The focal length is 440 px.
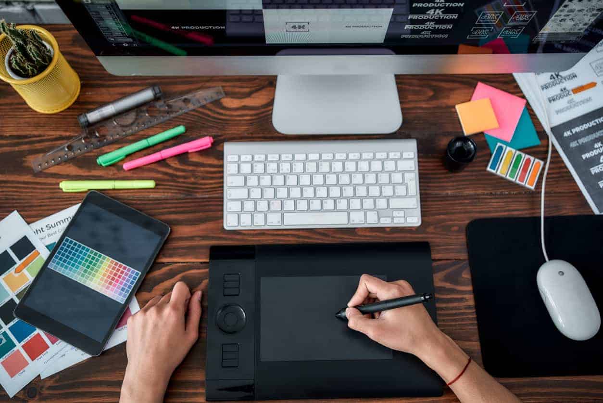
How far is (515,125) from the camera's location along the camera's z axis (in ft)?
2.81

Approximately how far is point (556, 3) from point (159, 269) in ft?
2.49

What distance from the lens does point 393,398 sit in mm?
734

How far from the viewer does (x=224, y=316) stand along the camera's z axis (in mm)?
748

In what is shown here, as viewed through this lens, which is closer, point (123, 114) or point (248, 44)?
point (248, 44)

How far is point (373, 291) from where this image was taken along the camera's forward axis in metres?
0.71

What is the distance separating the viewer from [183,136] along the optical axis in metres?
0.86

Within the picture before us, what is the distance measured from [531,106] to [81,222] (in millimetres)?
890

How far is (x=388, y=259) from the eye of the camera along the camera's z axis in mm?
779

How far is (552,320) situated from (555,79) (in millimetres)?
474

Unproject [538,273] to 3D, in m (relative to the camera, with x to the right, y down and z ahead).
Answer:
(0.42, 0.13, 0.77)

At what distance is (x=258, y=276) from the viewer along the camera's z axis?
30.2 inches

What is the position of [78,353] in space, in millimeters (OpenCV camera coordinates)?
(-382, 260, 747)

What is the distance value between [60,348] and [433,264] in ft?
2.20

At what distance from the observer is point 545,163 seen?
0.84 metres

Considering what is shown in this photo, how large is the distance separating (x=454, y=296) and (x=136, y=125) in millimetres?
680

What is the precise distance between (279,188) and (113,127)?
1.16 ft

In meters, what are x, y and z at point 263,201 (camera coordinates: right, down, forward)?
(-0.07, 0.00, 0.79)

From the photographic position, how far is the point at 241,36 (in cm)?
69

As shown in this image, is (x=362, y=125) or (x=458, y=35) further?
(x=362, y=125)
